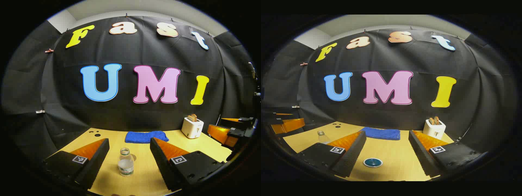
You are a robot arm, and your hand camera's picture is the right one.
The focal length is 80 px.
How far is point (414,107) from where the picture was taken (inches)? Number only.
23.2
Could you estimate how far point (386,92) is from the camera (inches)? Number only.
22.7
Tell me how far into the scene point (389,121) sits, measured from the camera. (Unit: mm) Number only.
634
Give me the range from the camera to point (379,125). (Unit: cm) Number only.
65.2
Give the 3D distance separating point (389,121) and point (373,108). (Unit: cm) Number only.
17.8
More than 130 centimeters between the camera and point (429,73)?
no
